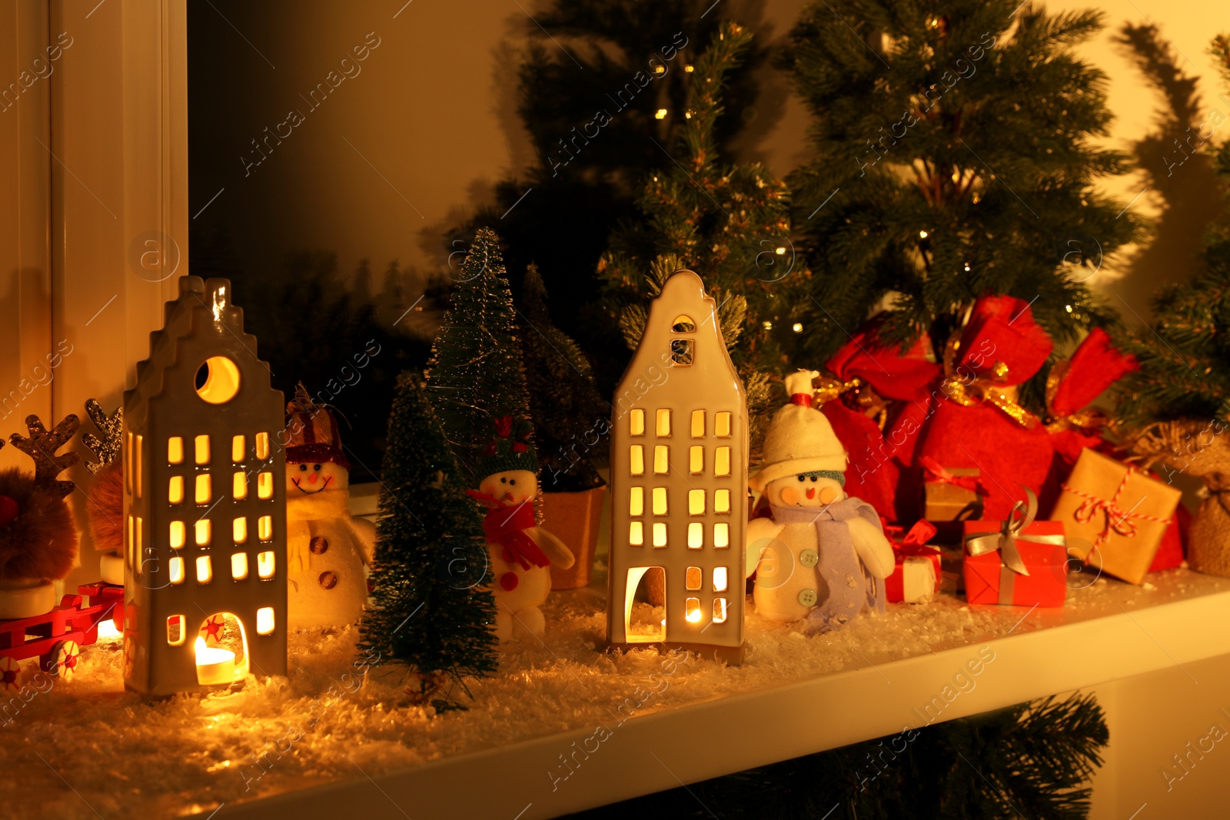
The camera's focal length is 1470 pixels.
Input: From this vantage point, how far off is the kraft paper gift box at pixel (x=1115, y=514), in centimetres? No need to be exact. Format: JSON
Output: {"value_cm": 92}
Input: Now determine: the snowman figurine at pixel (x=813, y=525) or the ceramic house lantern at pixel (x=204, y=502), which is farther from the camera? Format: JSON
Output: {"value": "snowman figurine"}
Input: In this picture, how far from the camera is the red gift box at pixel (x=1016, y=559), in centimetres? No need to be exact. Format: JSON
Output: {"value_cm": 87}
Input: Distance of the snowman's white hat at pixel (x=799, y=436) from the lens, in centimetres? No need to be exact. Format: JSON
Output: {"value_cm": 82}
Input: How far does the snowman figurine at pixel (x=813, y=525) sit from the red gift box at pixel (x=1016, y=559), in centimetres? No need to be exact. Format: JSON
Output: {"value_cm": 13}
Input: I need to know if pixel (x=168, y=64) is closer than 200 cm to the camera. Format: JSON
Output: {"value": true}
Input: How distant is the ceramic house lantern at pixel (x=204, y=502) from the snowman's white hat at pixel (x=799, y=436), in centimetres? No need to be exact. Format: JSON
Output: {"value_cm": 32}
